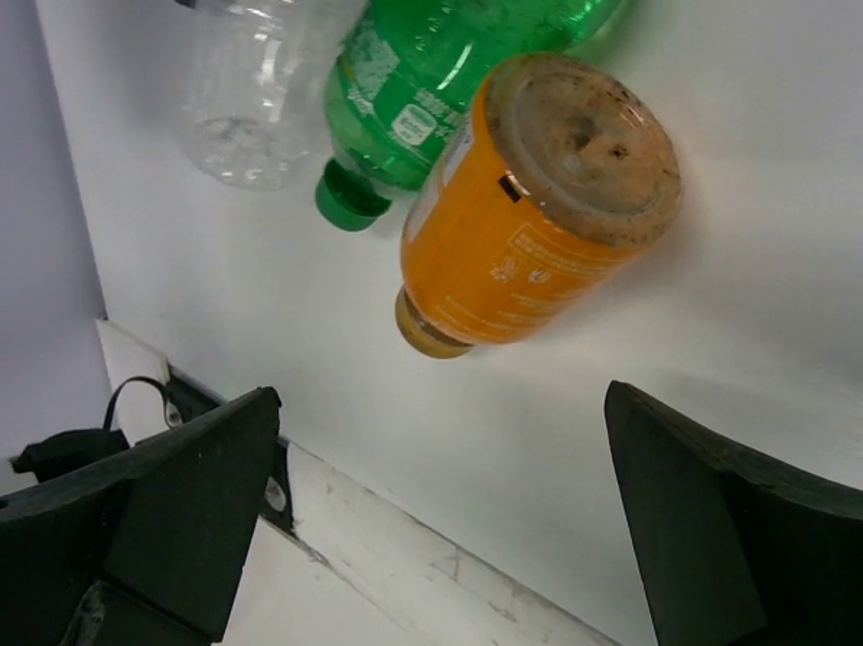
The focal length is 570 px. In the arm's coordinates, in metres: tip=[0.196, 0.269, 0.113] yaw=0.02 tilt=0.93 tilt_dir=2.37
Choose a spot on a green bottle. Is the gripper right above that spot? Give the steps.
Green bottle: pixel (432, 32)
Spot straight below the gripper: (612, 329)
Error right in the picture ≈ -0.027 m
Error up in the picture ≈ 0.096 m
Picture right, in the arm's axes = (cos(yaw), sin(yaw)) = (cos(0.02), sin(0.02)) = (1.000, 0.020)
Picture up, in the arm's axes = (-sin(yaw), cos(yaw)) = (-0.020, 1.000)
Move = error right * picture right + error up * picture up = -0.027 * (1.000, 0.020) + 0.096 * (-0.020, 1.000) = (-0.029, 0.095) m
Target = tip + move = (0.196, 0.269) + (-0.029, 0.095) = (0.167, 0.364) m
Length of the move = sqrt((-0.029)^2 + 0.095^2) = 0.099 m
Lined up (within 0.02 m)? 0.099 >= 0.02, so no
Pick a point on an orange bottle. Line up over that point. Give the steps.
Orange bottle: pixel (556, 183)
Spot straight below the gripper: (612, 329)
Error right in the picture ≈ 0.020 m, ignoring height (the point only appears left of the landing spot because of the viewpoint)
Error up in the picture ≈ 0.054 m
Picture right, in the arm's axes = (cos(yaw), sin(yaw)) = (cos(0.02), sin(0.02)) = (1.000, 0.020)
Picture up, in the arm's axes = (-sin(yaw), cos(yaw)) = (-0.020, 1.000)
Move = error right * picture right + error up * picture up = 0.020 * (1.000, 0.020) + 0.054 * (-0.020, 1.000) = (0.019, 0.054) m
Target = tip + move = (0.196, 0.269) + (0.019, 0.054) = (0.215, 0.323) m
Length of the move = sqrt(0.019^2 + 0.054^2) = 0.057 m
Lined up before moving (within 0.02 m)? 0.057 >= 0.02, so no
